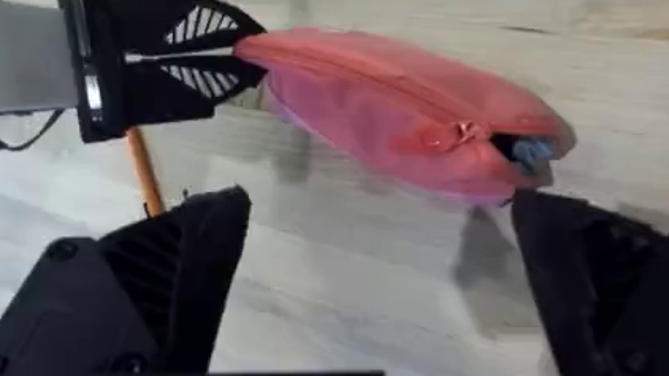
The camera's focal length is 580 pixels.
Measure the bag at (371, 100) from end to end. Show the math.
Physical size ~ 22.2 cm
Endpoints: (234, 51), (546, 163)
Size in pixels = sqrt((546 - 234)**2 + (163 - 51)**2) = 331 px
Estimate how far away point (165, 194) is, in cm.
52.4
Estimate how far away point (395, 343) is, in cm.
41.7
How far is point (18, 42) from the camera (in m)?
0.299
